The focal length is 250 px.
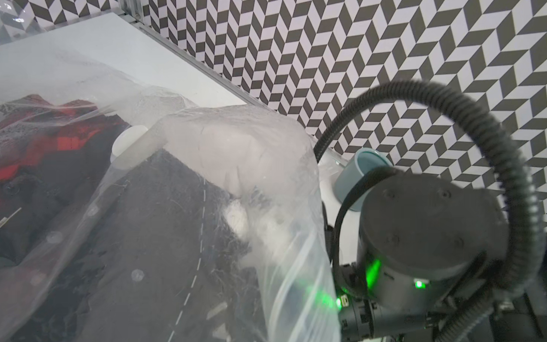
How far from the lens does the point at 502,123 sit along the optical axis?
1.446ft

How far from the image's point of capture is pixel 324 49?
1.587ft

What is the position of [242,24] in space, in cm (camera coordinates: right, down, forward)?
(-6.1, -26.3, 51.8)

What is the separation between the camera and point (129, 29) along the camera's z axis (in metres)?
0.525

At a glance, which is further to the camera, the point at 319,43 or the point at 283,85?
the point at 283,85

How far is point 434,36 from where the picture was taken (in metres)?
0.411

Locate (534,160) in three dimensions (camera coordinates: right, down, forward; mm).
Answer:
(433, -15, 450)

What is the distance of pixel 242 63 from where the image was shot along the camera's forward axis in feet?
1.871

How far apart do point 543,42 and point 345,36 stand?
10.09 inches

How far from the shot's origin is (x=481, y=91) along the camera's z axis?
0.428 metres

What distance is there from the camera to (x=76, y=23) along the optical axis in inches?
19.09

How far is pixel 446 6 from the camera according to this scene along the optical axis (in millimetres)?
393

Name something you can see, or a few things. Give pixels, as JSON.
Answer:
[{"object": "black folded shirt", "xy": [160, 238]}]

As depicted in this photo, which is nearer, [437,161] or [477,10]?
[477,10]

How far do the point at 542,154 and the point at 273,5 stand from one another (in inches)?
19.89

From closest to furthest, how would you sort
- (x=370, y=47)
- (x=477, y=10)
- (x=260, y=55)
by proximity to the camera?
(x=477, y=10) → (x=370, y=47) → (x=260, y=55)

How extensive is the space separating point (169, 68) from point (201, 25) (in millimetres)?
131

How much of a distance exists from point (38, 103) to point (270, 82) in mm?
406
